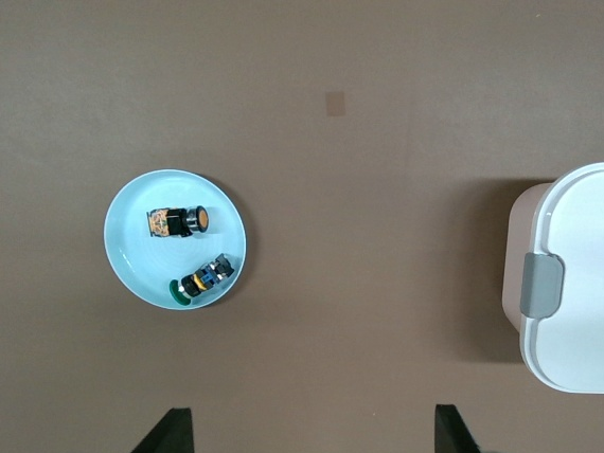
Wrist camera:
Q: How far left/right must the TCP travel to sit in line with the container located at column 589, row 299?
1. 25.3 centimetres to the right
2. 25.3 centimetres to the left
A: 1
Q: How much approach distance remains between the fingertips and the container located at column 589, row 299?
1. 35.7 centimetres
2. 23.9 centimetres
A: 2
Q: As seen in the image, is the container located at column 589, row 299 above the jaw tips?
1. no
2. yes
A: 2
